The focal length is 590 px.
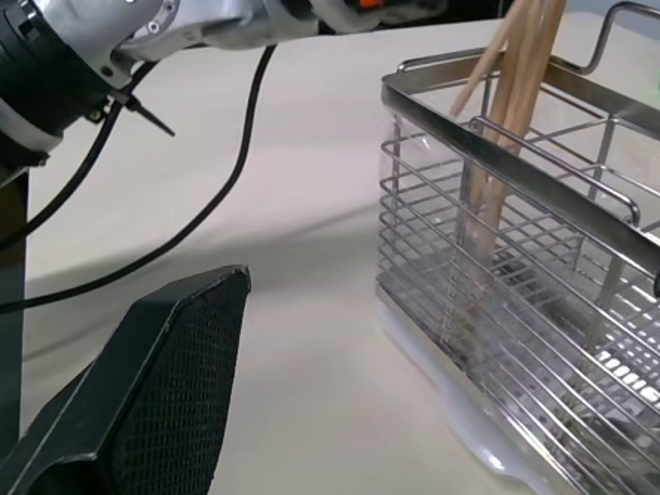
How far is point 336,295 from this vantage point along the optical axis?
1.171ft

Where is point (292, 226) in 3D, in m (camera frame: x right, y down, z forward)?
(-0.025, -0.014, 0.409)

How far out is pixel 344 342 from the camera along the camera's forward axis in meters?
0.33

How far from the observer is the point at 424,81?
0.26m

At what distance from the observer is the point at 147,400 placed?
65mm

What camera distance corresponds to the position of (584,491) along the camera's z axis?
0.724ft

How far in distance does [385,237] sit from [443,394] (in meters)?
0.09

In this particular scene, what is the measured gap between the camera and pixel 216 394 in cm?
8.5

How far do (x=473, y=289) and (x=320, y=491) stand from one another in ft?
0.36

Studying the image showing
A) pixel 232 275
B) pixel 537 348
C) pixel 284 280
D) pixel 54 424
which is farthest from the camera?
pixel 284 280

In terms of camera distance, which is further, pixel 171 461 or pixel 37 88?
pixel 37 88

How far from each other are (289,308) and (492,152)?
0.18m

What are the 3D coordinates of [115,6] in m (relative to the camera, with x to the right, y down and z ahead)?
(-0.094, -0.106, 0.264)

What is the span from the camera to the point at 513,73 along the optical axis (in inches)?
10.60

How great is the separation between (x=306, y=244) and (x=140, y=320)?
320mm

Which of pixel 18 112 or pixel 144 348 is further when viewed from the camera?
pixel 18 112

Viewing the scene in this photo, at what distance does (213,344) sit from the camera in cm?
8.5

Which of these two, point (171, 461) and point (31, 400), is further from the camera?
point (31, 400)

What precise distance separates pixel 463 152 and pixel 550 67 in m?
0.09

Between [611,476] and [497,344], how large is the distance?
0.07 m

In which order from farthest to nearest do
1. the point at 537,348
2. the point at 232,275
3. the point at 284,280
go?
the point at 284,280
the point at 537,348
the point at 232,275

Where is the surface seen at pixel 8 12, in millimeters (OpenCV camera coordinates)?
(-145, -106, 274)

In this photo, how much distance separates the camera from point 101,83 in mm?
284
